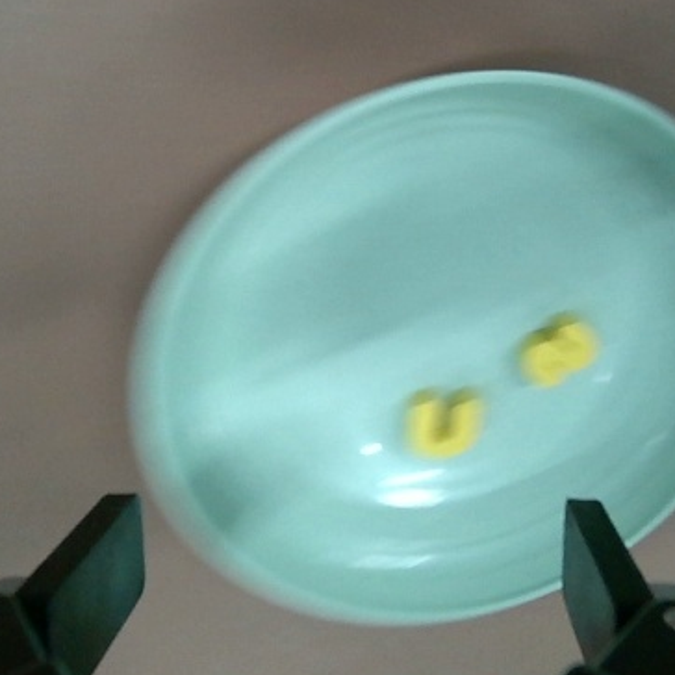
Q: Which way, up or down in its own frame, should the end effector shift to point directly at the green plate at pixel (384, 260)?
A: up
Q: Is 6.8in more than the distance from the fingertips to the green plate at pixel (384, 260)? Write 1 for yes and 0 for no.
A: 1
